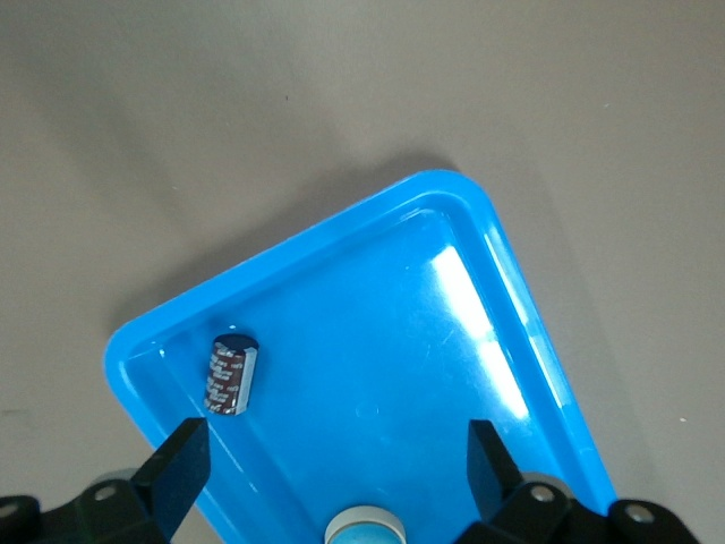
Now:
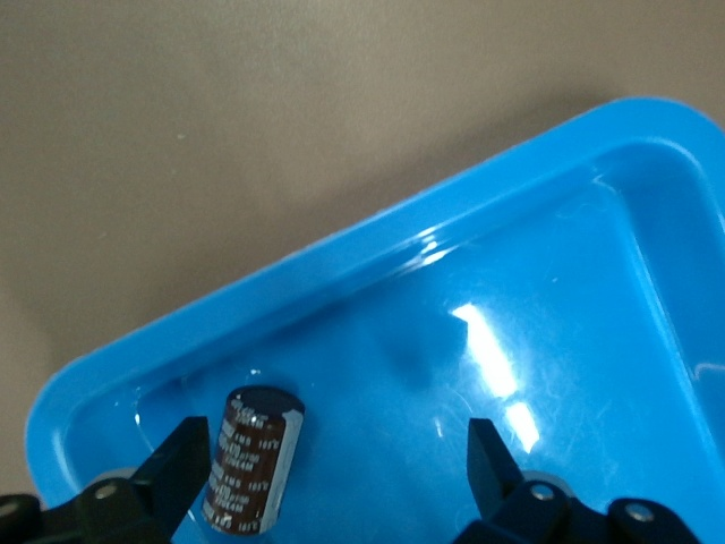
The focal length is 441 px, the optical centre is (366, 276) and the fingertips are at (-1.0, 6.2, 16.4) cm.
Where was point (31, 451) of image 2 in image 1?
[107, 371]
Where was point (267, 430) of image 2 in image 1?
[236, 358]
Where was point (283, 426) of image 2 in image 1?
[244, 356]
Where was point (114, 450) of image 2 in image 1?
[151, 372]
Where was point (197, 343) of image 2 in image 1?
[194, 312]
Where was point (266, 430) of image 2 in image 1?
[235, 358]
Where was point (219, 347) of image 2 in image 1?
[207, 313]
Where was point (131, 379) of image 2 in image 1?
[159, 332]
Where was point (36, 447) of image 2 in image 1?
[110, 369]
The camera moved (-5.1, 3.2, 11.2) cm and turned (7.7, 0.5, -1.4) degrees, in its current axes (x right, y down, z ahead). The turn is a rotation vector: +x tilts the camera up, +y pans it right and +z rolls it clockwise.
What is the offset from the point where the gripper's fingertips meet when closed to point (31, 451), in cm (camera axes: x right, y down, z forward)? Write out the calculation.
Match in image 1: (107, 371)
Lens distortion: small
Corrected for the turn = (107, 371) rotated by (-7.7, -0.5, 1.4) degrees = (89, 429)
Parallax in x = 89 − 31 = 58 px
Pixels from centre = 89 − 366 = -277 px
Depth = (focal length × move right − pixels from centre × move ahead) / parallax = (441 × (-5.1) − (-277) × 11.2) / 58 = (-2249.1 − (-3102.4)) / 58 = 853.3 / 58 = 14.7 cm
Right of the camera = (x − centre x) × depth / focal length = (31 − 366) × 14.7 / 441 = -11.2 cm
Down from the camera = (y − centre y) × depth / focal length = (451 − 276) × 14.7 / 441 = 5.8 cm
From the fingertips = (right, down, depth) − fingertips = (-11.2, 5.8, 14.7) − (-1.0, 6.2, 16.4) = (-10.2, -0.4, -1.7) cm
Between the fingers? no
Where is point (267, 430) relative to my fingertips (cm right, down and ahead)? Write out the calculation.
Match in image 1: (236, 358)
Lens distortion: small
Corrected for the turn = (236, 358) rotated by (-7.7, -0.5, 1.4) degrees = (224, 418)
Parallax in x = 224 − 267 = -43 px
Pixels from centre = 224 − 366 = -142 px
Depth = (focal length × move right − pixels from centre × move ahead) / parallax = (441 × (-5.1) − (-142) × 11.2) / (-43) = (-2249.1 − (-1590.4)) / (-43) = -658.7 / (-43) = 15.3 cm
Right of the camera = (x − centre x) × depth / focal length = (267 − 366) × 15.3 / 441 = -3.4 cm
Down from the camera = (y − centre y) × depth / focal length = (430 − 276) × 15.3 / 441 = 5.3 cm
From the fingertips = (right, down, depth) − fingertips = (-3.4, 5.3, 15.3) − (-1.0, 6.2, 16.4) = (-2.4, -0.9, -1.1) cm
Between the fingers? maybe
